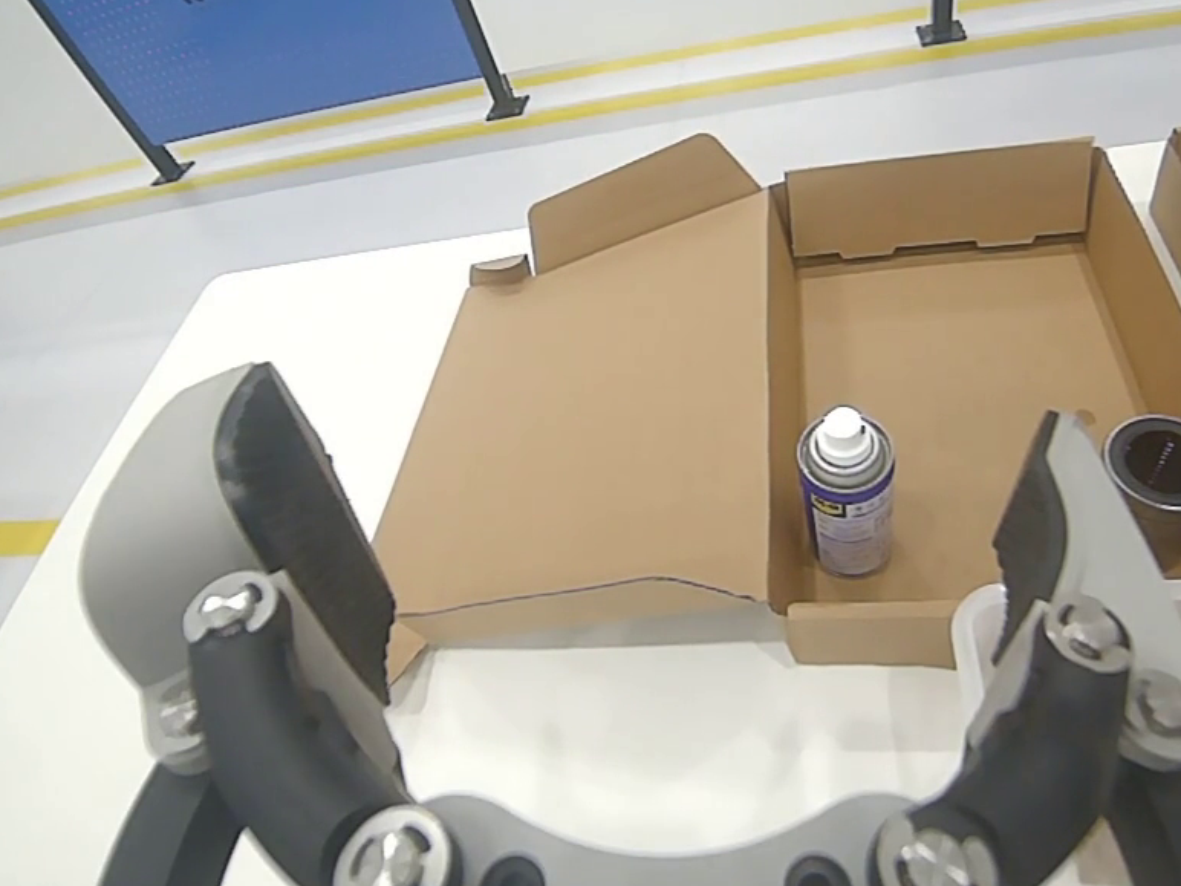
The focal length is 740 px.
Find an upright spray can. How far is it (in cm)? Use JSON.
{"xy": [851, 501], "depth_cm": 32.9}
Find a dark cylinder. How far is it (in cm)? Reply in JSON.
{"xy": [1167, 470], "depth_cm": 33.0}
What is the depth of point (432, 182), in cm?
229.3
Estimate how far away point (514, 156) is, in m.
2.283
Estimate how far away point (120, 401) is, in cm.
188.6
